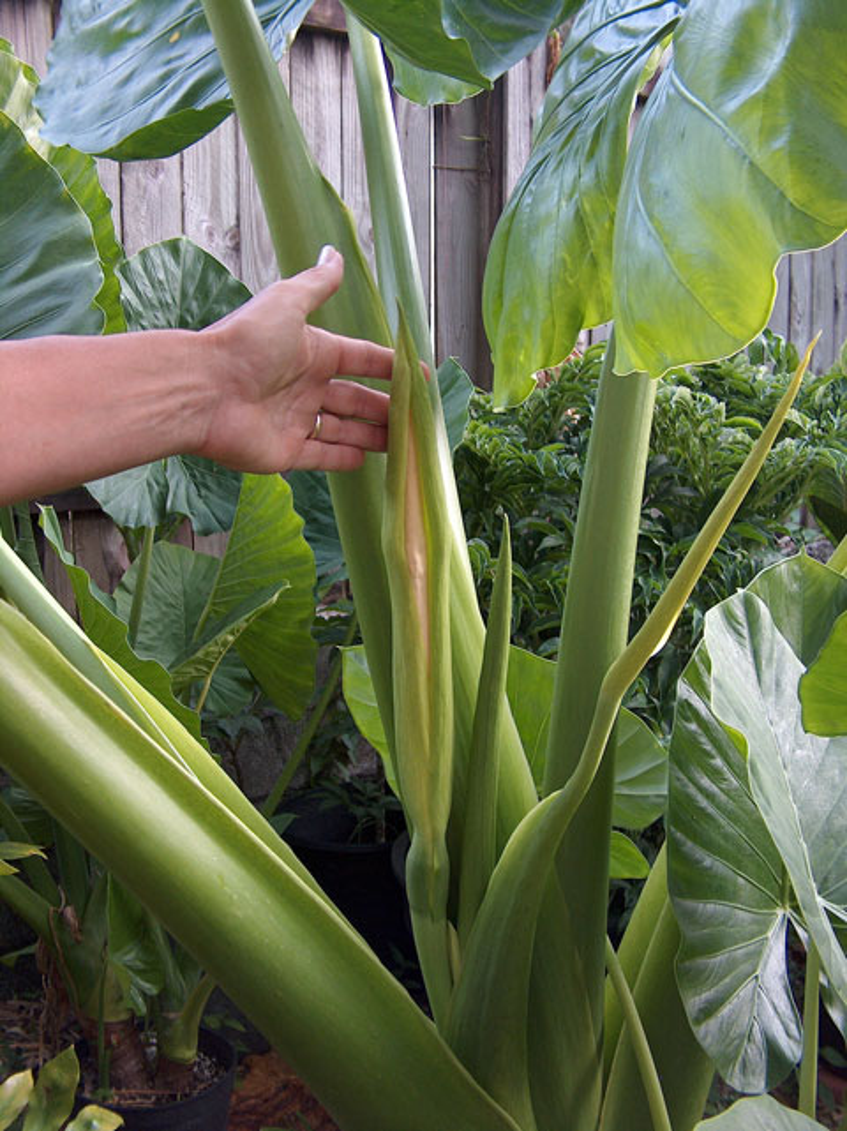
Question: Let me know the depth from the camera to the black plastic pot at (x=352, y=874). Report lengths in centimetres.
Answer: 211.0 cm

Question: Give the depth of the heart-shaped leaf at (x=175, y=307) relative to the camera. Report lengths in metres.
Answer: 1.848 m

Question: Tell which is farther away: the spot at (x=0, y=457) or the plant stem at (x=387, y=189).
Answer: the plant stem at (x=387, y=189)

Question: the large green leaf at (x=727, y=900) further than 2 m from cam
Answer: nope

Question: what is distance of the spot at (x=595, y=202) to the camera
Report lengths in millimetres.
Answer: 1337 mm

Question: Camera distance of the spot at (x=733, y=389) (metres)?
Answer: 2.138 m

